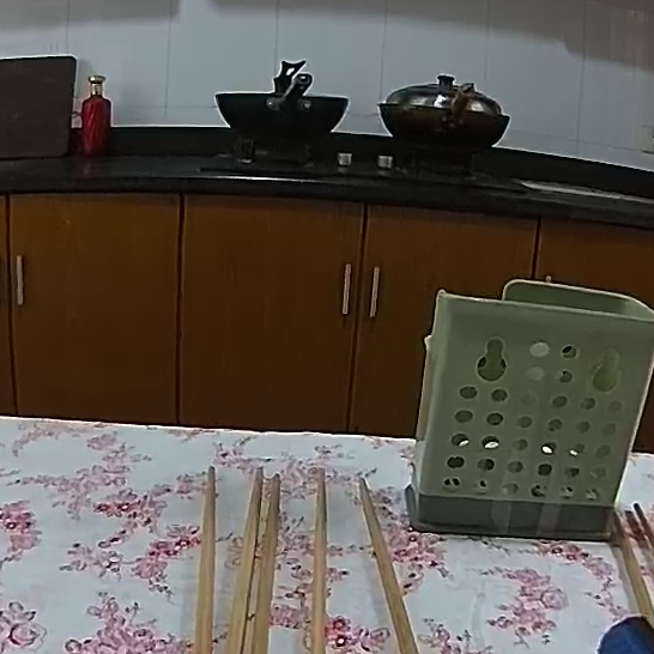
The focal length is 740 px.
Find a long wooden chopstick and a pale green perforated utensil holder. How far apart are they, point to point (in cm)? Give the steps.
Long wooden chopstick: at (389, 583), depth ≈ 37.3 cm
Pale green perforated utensil holder: at (536, 383), depth ≈ 39.2 cm
Offset across the image ≈ 13.4 cm
Depth offset = 39.2 - 37.3 = 1.9 cm
Straight-line distance = √(offset across the image² + depth offset²) = √(13.4² + 1.9²) = 13.5 cm
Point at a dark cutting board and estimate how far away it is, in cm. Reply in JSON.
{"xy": [4, 108], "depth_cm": 183.1}
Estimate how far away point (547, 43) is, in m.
1.844
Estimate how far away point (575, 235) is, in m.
1.492
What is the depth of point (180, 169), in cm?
156.3
